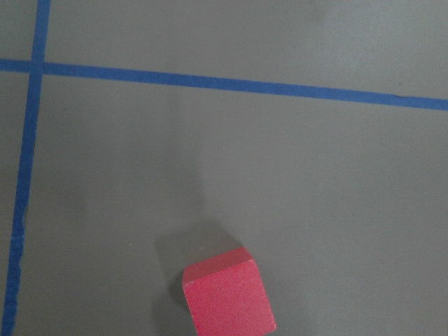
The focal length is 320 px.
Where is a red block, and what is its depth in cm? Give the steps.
Pixel: (225, 292)
Opposite edges: (190, 311), (263, 287)
Size in pixels = √((263 - 190)² + (311 - 287)²) = 77 px
True size ≈ 5.1 cm
Depth = focal length · true size / size in pixels = 320 · 5.1 / 77 = 21.2 cm
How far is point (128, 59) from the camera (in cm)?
26.6
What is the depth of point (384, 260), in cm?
27.5
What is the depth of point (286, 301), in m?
0.27
